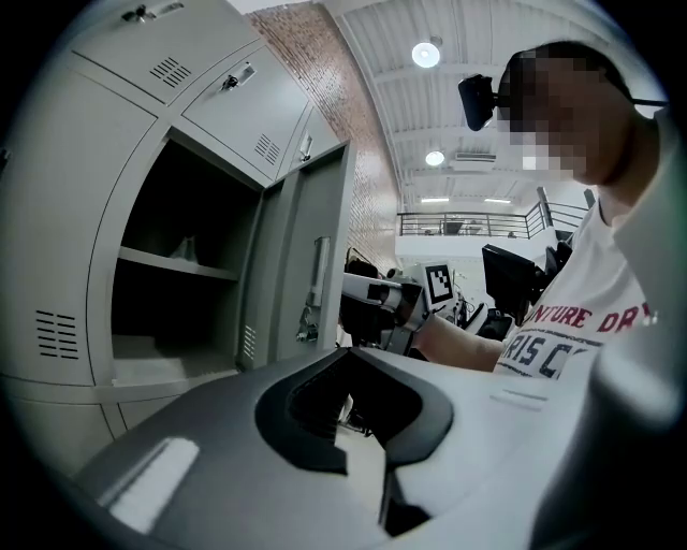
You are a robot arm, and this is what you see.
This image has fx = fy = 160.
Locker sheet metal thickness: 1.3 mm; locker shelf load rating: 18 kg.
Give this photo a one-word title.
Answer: Lockers
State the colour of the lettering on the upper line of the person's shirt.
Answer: Red
Of the surface at (345,179) and the surface at (427,170), which lies nearer to the camera? Answer in a sentence.
Answer: Between the surface at (345,179) and the surface at (427,170), the one closer to the camera is the surface at (345,179).
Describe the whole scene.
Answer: A fisheye view shows a bank of pale grey metal lockers on the left, one of them standing open with a shelf inside. On the right, a person in a white printed T-shirt, their face pixelated, reaches toward the open locker with a device at their hand. Behind them are a brick wall, a railed upper level and a white ceiling with round lights.
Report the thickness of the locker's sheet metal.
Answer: 1.3 mm
